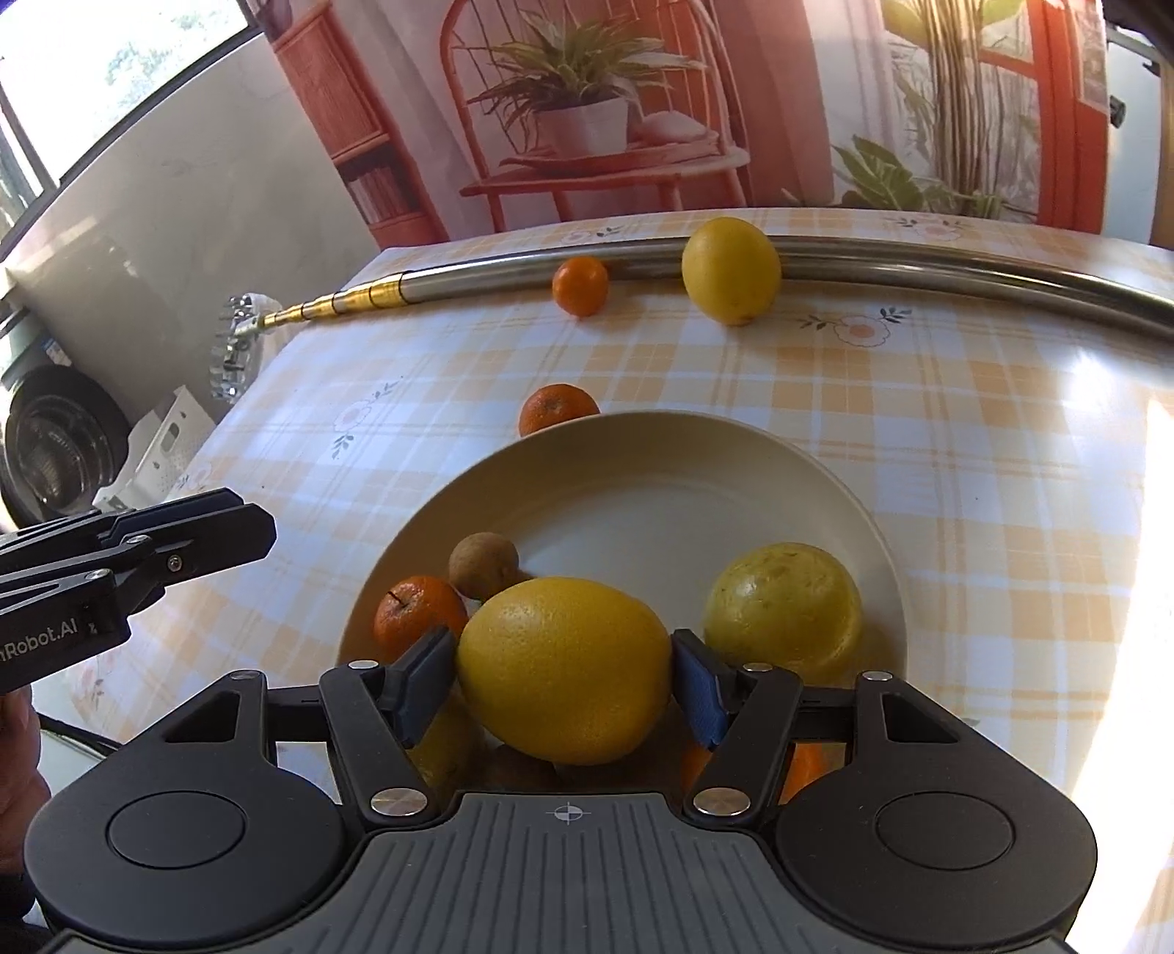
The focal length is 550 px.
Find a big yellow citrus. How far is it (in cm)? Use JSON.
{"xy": [566, 668], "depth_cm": 11.4}
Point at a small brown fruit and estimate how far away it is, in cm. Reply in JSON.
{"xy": [485, 565], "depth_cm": 20.1}
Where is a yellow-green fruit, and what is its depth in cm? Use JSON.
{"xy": [786, 609], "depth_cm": 13.4}
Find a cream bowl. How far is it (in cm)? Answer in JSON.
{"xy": [661, 429], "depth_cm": 21.6}
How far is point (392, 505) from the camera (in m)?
0.279
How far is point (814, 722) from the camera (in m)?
0.084
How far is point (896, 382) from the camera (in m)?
0.223
